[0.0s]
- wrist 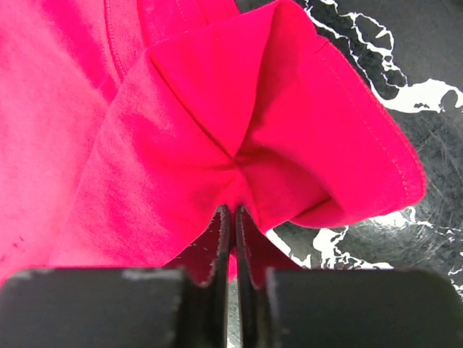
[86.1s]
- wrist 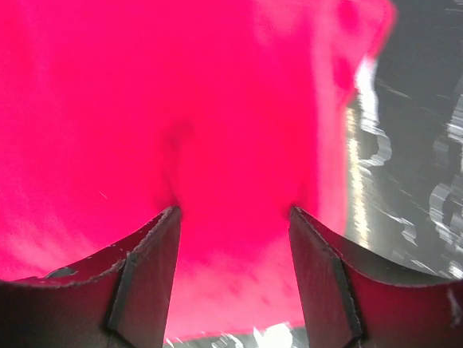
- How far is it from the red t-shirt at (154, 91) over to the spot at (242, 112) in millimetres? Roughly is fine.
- 42 millimeters
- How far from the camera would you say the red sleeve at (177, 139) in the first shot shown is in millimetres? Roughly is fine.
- 147 millimeters
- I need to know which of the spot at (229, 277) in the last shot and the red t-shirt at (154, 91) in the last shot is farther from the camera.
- the spot at (229, 277) in the last shot
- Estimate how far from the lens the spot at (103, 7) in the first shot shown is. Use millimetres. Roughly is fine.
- 170 millimeters
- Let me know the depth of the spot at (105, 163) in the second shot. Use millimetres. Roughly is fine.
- 152 millimeters
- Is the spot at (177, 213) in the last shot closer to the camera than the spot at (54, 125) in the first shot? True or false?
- true
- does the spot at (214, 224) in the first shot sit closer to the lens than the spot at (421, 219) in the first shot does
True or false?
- true
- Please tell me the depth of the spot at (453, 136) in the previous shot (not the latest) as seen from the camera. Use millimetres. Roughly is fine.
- 144 millimeters
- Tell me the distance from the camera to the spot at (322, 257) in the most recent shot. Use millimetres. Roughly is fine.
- 91 millimeters
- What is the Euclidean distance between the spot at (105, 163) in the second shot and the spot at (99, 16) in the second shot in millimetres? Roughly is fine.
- 66 millimeters
